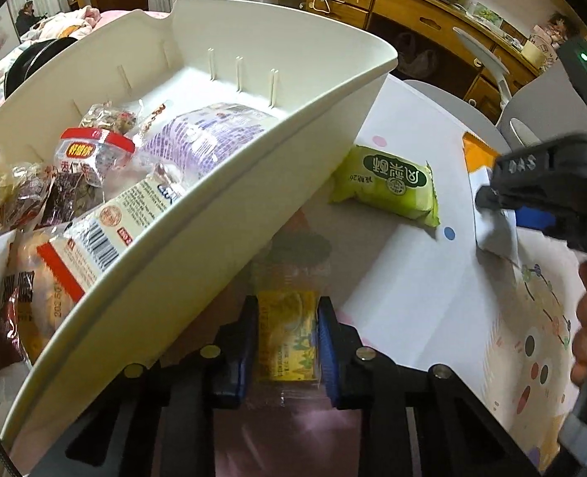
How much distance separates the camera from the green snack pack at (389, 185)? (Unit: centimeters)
13.6

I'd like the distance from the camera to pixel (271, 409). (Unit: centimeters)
9.8

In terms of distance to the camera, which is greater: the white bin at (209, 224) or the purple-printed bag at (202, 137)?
purple-printed bag

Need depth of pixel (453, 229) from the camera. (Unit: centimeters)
14.8

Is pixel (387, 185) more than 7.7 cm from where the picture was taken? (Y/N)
Y

